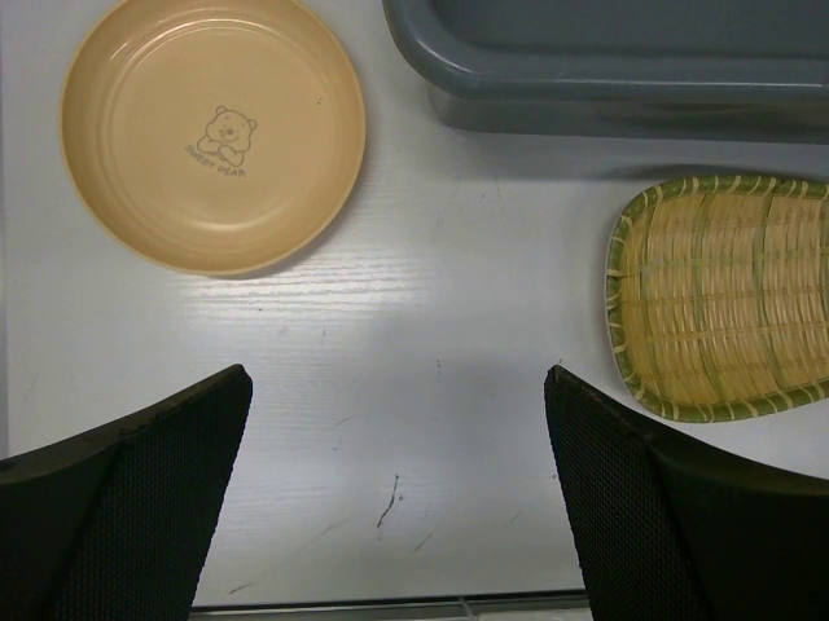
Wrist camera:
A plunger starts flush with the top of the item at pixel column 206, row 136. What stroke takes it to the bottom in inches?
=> 0.7
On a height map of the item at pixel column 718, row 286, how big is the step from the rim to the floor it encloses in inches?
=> 1.0
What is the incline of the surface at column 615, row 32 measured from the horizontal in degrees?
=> 1
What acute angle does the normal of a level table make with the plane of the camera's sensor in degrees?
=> 87
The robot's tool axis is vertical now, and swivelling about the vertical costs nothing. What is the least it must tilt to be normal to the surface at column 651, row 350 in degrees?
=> 19
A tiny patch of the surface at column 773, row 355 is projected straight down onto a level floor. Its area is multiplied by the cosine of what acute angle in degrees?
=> 17
